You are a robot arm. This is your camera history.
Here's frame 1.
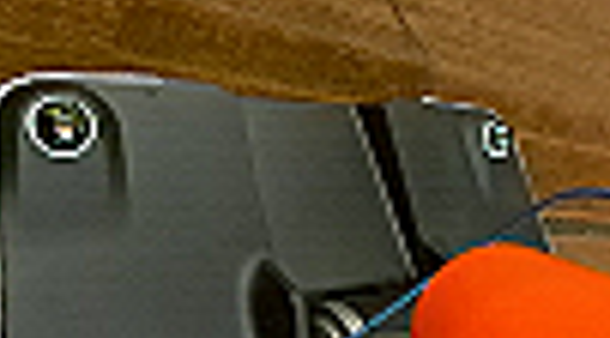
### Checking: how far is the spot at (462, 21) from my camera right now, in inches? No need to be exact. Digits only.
44

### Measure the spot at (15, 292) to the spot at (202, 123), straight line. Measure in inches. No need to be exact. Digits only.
8

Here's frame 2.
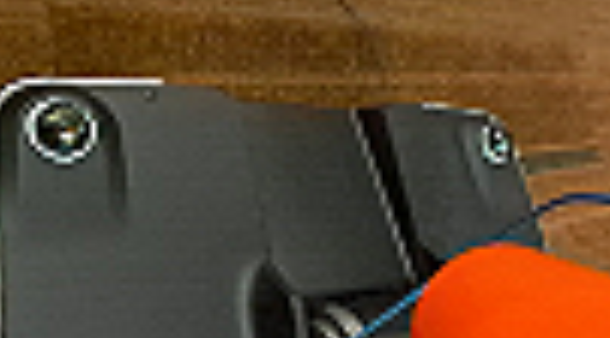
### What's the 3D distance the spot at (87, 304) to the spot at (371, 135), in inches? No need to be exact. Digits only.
15

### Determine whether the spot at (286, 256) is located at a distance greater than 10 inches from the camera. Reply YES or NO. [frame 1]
YES.

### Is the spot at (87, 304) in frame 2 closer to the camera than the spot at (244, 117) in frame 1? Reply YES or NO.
YES.

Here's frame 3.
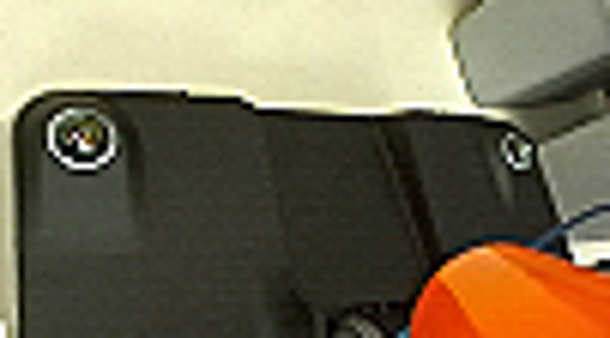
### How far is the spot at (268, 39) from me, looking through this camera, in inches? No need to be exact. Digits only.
36

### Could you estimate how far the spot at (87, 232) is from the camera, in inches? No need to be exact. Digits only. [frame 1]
18

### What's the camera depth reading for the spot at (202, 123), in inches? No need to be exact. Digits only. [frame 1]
21

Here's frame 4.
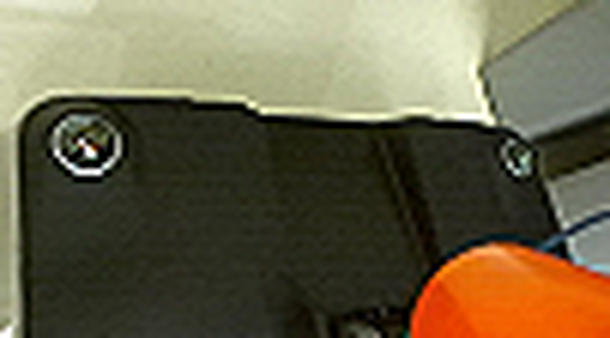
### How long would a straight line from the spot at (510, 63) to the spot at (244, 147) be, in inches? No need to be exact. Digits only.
28

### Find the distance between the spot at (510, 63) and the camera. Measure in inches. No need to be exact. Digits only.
42

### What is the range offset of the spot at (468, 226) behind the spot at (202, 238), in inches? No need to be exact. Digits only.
6

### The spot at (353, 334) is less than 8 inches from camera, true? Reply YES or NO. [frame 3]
NO.

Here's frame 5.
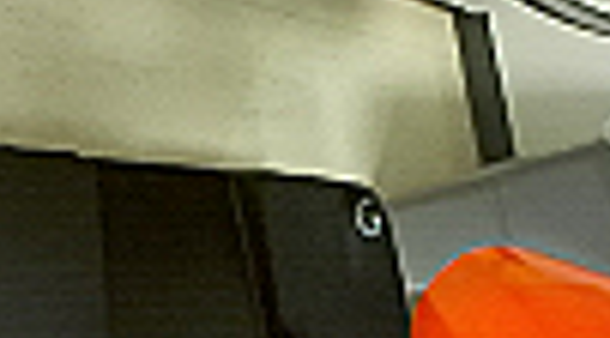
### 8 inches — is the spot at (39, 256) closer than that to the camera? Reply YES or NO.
NO.

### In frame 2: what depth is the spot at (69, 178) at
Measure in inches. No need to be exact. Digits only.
19

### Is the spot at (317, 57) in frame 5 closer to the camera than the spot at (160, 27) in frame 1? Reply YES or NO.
NO.

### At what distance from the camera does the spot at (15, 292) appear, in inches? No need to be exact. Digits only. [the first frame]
17

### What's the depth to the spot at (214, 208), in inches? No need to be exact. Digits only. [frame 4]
20

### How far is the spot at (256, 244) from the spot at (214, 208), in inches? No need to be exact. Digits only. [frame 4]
2

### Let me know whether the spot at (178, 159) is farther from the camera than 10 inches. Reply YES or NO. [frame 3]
YES.

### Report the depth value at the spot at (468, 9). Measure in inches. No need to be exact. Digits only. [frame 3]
44

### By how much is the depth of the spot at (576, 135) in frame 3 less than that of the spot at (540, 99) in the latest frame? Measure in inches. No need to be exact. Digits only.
18

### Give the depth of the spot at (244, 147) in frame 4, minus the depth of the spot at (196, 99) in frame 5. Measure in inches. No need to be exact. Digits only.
-17

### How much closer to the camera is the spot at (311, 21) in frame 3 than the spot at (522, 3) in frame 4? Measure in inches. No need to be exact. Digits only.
14

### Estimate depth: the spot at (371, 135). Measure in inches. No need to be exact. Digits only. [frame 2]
28

